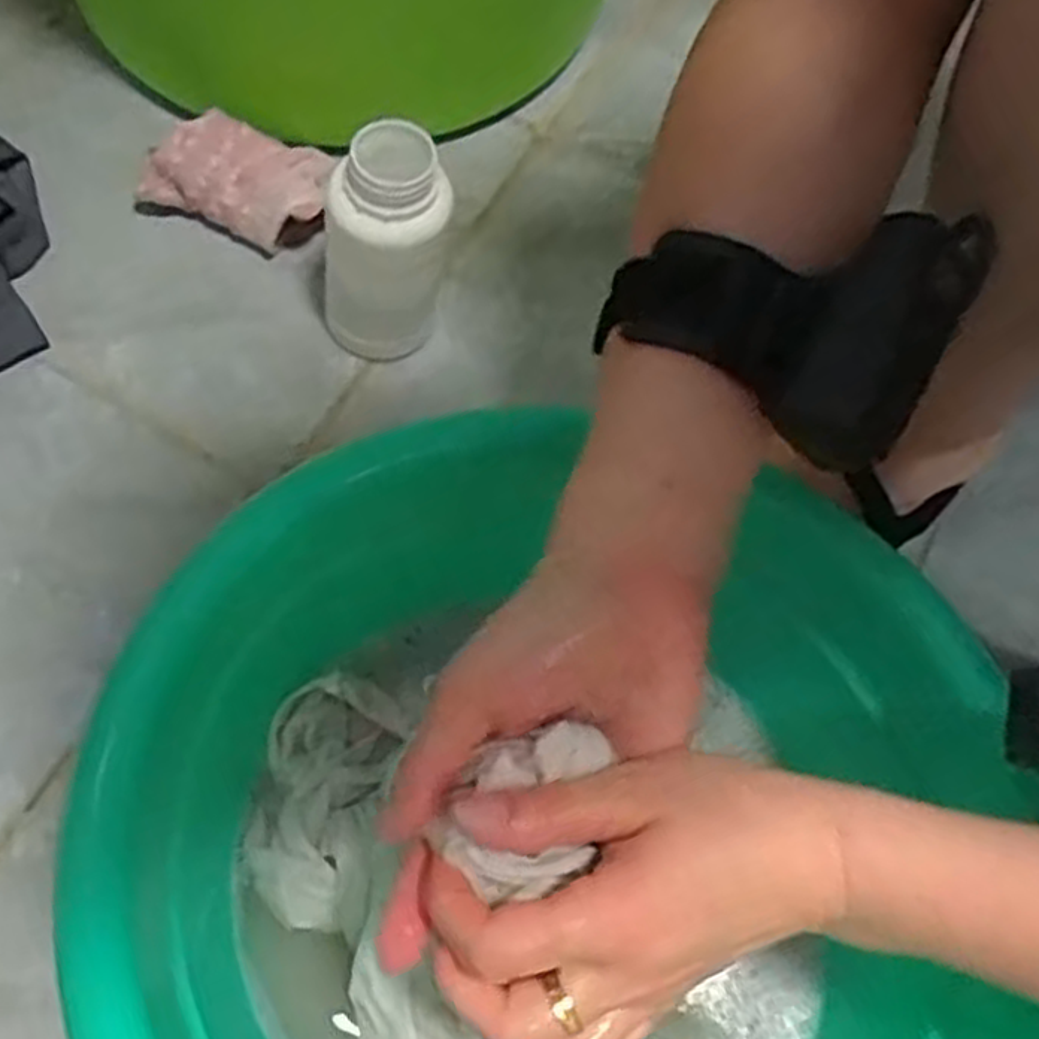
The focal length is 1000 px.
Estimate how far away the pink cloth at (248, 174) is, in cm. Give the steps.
Edges: (149, 152), (321, 217)
Physical size: about 10.6 cm
Size in pixels = sqrt((321 - 149)^2 + (217 - 152)^2) = 184 px
Distance from the camera = focal length * physical size / size in pixels = 1000 * 10.6 / 184 = 57.6 cm
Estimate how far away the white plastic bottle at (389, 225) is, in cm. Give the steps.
Edges: (404, 119), (363, 358)
Physical size: about 12.3 cm
Size in pixels = sqrt((404 - 363)^2 + (358 - 119)^2) = 242 px
Distance from the camera = focal length * physical size / size in pixels = 1000 * 12.3 / 242 = 50.8 cm
